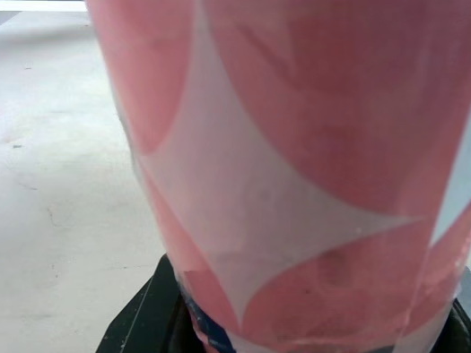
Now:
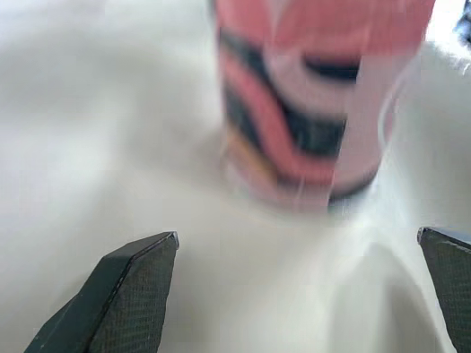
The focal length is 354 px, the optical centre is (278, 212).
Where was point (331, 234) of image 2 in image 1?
out of view
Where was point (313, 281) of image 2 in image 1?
out of view
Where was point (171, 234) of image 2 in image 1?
out of view
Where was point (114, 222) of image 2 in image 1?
out of view
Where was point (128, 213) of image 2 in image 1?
out of view
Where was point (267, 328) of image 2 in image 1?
out of view
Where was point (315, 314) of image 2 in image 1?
out of view
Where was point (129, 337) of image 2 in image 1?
on the gripper
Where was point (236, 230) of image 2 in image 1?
out of view
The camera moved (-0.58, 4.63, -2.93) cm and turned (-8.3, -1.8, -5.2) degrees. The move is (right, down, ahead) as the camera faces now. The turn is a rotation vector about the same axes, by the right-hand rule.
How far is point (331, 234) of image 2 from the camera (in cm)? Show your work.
Match in image 1: out of view, so can't triangulate
Depth by eye: about 11.0 cm
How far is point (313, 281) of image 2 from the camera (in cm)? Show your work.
Match in image 1: out of view, so can't triangulate
Depth by eye: about 9.8 cm
